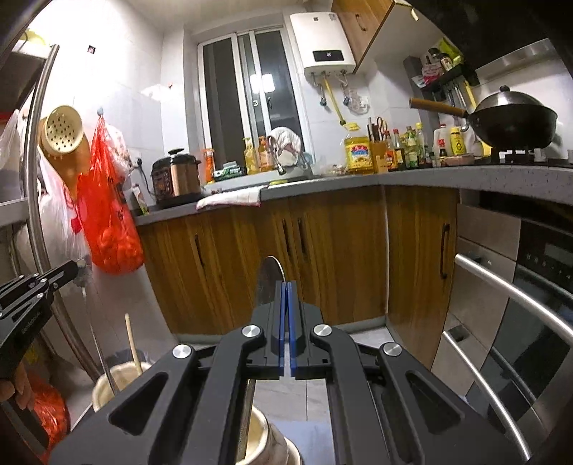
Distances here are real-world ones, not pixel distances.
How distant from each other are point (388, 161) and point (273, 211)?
2.362 ft

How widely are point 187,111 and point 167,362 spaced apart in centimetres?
161.1

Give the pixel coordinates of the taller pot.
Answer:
(118,381)

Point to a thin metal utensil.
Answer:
(93, 339)

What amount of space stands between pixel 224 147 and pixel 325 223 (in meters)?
1.061

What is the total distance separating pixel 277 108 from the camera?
57.78 inches

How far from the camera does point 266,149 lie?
1425 millimetres

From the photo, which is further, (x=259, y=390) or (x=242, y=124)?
(x=242, y=124)

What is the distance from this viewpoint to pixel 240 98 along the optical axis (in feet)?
4.711

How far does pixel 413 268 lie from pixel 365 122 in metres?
1.000

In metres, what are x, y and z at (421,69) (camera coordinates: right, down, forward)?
(0.826, -0.992, 0.839)

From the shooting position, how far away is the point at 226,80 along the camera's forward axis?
4.598 ft

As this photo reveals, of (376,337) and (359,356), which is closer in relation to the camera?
(359,356)

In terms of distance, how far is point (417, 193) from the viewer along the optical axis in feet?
1.869

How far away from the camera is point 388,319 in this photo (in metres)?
0.972

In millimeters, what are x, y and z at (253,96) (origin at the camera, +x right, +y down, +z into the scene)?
(-236, -1066, 1440)

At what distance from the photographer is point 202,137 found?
149.9 cm

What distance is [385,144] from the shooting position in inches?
42.78

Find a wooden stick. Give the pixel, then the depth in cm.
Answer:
[132, 343], 15.7 cm

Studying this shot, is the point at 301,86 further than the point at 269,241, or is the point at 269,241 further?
the point at 301,86
